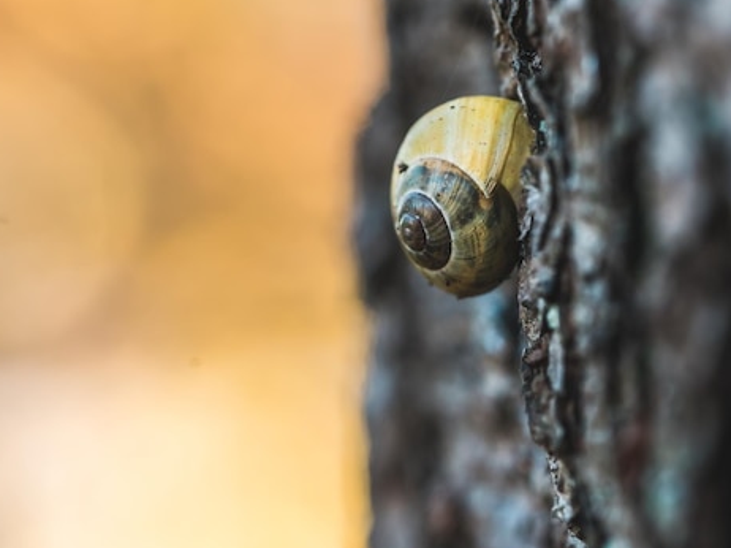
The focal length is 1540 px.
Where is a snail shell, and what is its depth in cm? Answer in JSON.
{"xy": [462, 192], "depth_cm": 15.7}
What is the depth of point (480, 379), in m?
0.20
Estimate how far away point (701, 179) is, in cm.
11.8
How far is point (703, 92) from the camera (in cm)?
11.8
